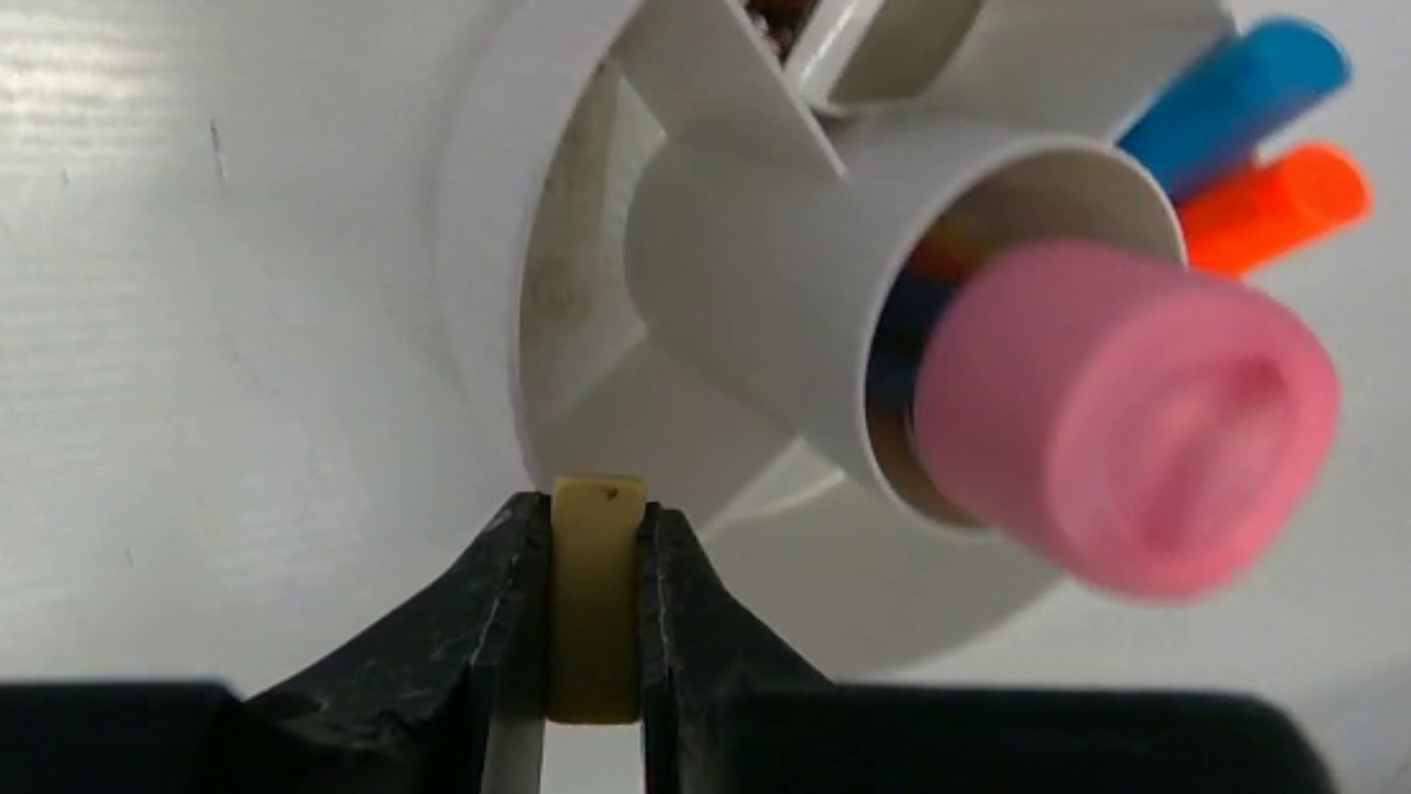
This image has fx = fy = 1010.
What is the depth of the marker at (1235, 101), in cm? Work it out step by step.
Actual size ≈ 1.7 cm
Endpoints: (1201, 57), (1264, 138)
Size in the image = √((1264 - 1201)² + (138 - 57)²) = 103 px
Distance = focal length · actual size / size in the image = 1010 · 1.7 / 103 = 16.7 cm
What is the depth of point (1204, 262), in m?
0.182
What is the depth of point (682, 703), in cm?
7.5
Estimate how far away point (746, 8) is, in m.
0.155
